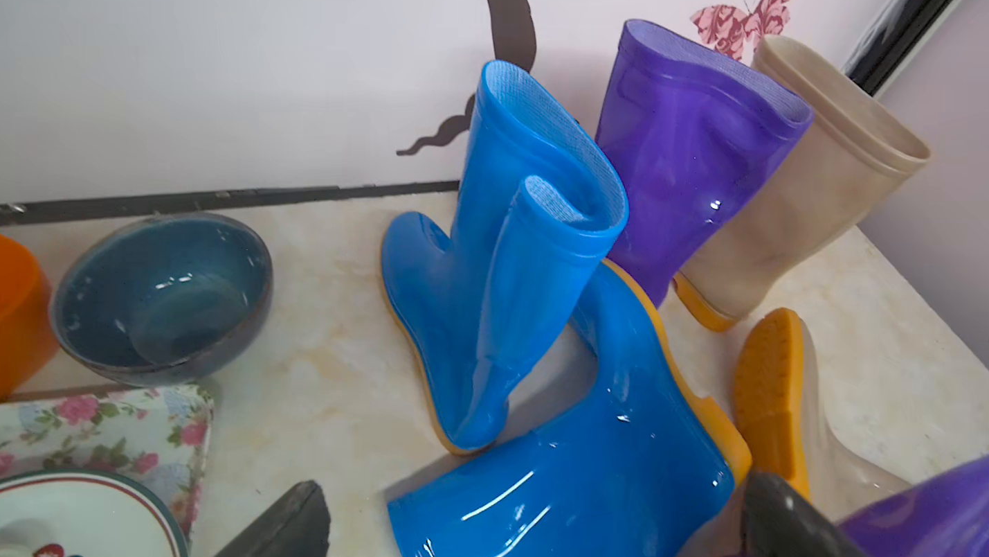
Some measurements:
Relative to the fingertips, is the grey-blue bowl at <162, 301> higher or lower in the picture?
The grey-blue bowl at <162, 301> is higher in the picture.
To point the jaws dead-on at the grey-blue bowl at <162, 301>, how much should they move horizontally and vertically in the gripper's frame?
You'd move 31.1 centimeters to the left and 12.9 centimeters down.
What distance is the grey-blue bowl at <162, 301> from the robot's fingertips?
43.1 centimeters in a straight line.
